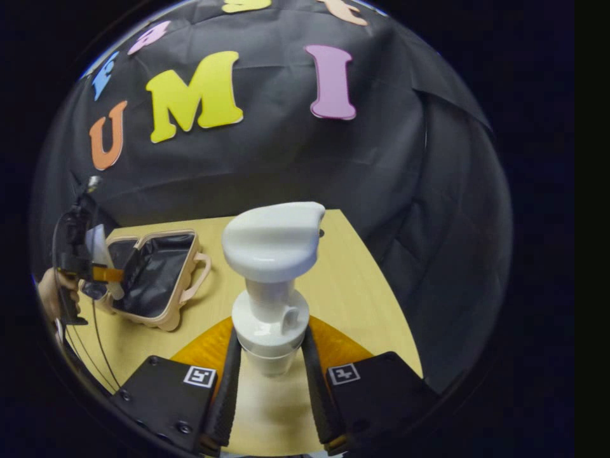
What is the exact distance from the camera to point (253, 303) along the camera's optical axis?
0.280 feet

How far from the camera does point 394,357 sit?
7.0 cm

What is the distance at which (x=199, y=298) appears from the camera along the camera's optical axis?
0.40 m

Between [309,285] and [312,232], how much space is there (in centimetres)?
41.7

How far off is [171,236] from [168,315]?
1.013 feet

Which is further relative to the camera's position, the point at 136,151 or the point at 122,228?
the point at 122,228

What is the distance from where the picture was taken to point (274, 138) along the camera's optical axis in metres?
0.55

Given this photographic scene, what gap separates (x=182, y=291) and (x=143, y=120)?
0.68 m

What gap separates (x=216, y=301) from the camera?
0.40 meters

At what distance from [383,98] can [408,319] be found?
43.55 inches

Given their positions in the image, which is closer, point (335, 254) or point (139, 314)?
point (139, 314)

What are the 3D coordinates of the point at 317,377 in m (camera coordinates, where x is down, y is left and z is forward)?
(0.075, -0.010, 0.066)

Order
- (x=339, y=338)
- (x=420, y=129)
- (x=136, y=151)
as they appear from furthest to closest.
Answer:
(x=420, y=129) → (x=136, y=151) → (x=339, y=338)

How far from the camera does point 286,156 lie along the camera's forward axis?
592mm

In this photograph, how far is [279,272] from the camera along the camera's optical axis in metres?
0.07

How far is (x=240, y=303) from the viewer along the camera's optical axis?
10.1 centimetres

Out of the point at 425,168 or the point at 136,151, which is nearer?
the point at 136,151

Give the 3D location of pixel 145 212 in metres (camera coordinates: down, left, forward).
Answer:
(-0.089, 0.681, 0.661)

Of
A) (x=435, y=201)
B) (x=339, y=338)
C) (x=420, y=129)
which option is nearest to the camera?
(x=339, y=338)

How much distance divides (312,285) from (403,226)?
2.257 feet

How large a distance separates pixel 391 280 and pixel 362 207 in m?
0.53

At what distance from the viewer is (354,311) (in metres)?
0.41

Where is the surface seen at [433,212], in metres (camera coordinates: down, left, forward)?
(-0.086, -0.577, 0.755)
